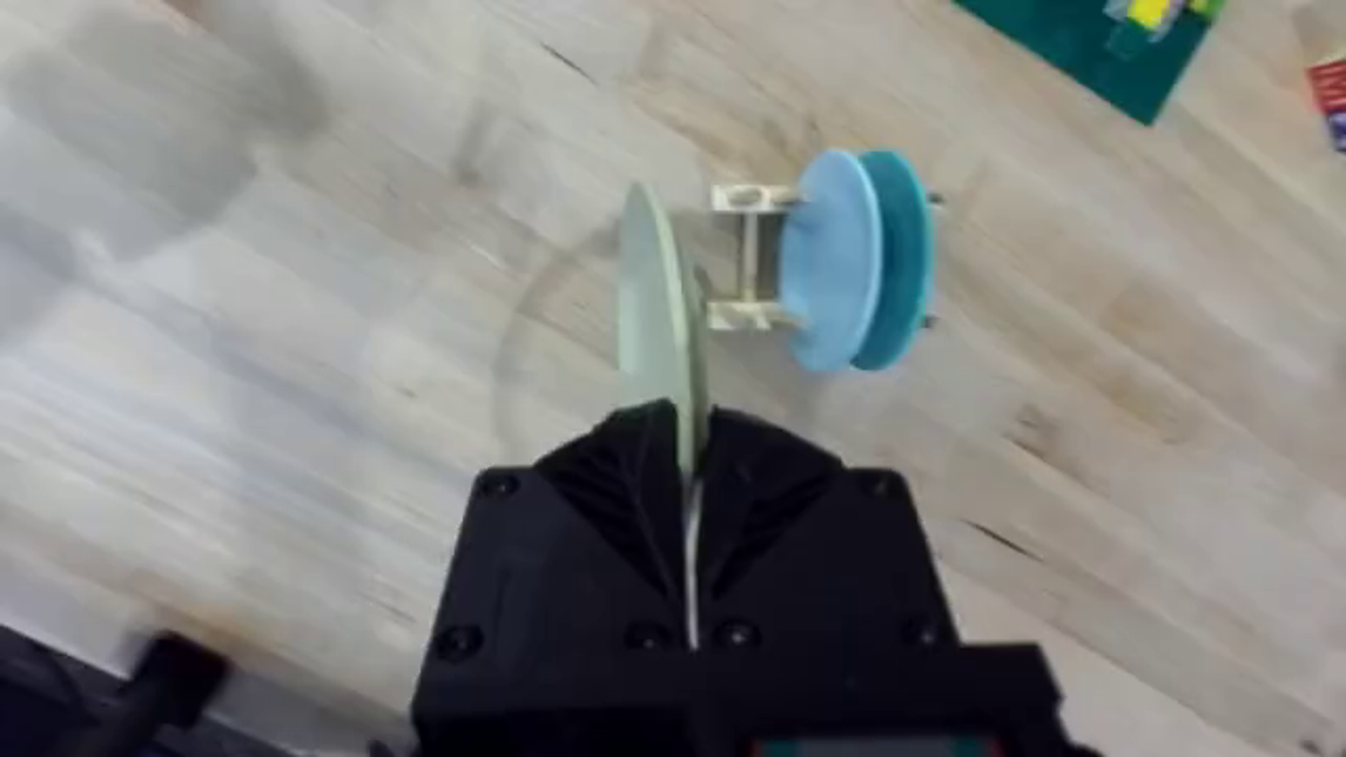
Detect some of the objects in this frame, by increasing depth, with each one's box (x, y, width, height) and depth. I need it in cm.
1. light blue plate: [852, 151, 82, 219], 35.9 cm
2. light blue plate: [780, 149, 103, 221], 38.7 cm

